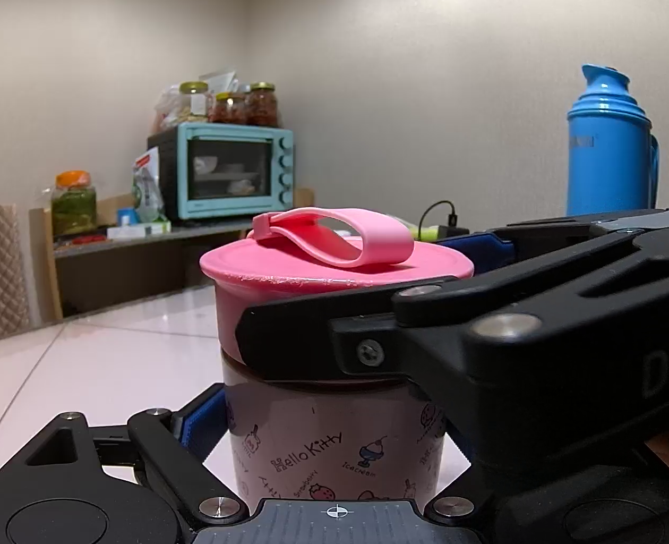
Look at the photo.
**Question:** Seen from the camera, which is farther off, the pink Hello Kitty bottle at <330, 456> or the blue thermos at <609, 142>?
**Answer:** blue thermos

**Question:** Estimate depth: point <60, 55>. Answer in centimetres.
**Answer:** 84.3

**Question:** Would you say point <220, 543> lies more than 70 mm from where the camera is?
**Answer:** no

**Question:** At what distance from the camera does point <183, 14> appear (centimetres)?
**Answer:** 112.7

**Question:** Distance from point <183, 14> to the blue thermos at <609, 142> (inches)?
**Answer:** 53.9

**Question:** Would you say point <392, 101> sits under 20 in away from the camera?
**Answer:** no

